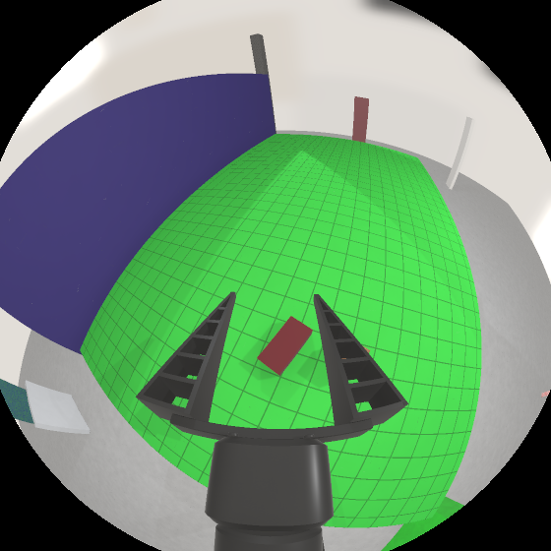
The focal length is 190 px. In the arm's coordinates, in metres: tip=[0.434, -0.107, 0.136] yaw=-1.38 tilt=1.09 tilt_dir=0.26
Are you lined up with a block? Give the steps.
Block: pixel (285, 345)
Where the gripper would land if lowered straight down: (282, 329)
Error right in the image ~ 0.006 m
Error up in the image ~ -0.030 m
Image right, in the arm's axes = (cos(yaw), sin(yaw)) = (cos(-1.38), sin(-1.38)) = (0.190, -0.982)
Image up, in the arm's axes = (-sin(yaw), cos(yaw)) = (0.982, 0.190)
Move = error right * image right + error up * image up = 0.006 * (0.190, -0.982) + (-0.030) * (0.982, 0.190) = (-0.028, -0.012) m
Goal = tip + move = (0.434, -0.107) + (-0.028, -0.012) = (0.406, -0.119) m
Length of the move = sqrt((-0.028)**2 + (-0.012)**2) = 0.030 m
Lined up (within 0.02 m)? 0.030 >= 0.02, so no
